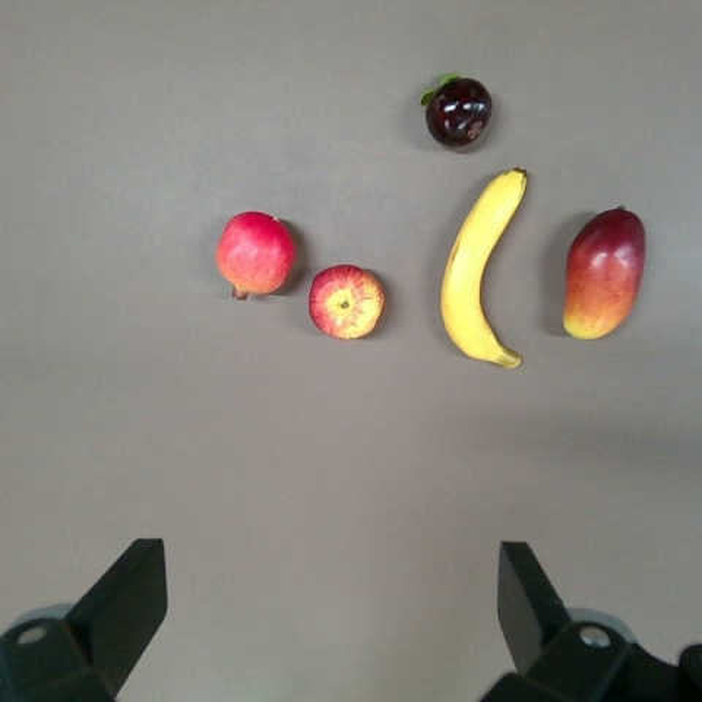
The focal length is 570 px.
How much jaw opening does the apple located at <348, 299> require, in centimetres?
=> 7.1
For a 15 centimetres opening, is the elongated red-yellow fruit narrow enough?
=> yep
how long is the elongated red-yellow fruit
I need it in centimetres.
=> 11.4
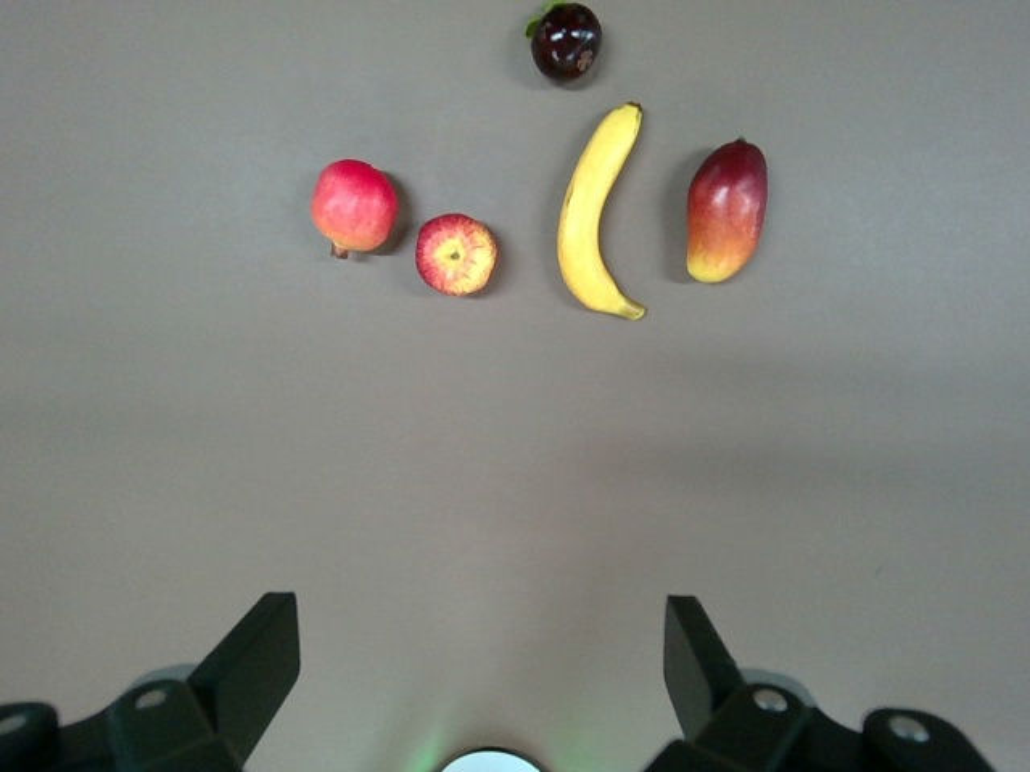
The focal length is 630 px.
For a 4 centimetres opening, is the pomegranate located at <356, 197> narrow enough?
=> nope
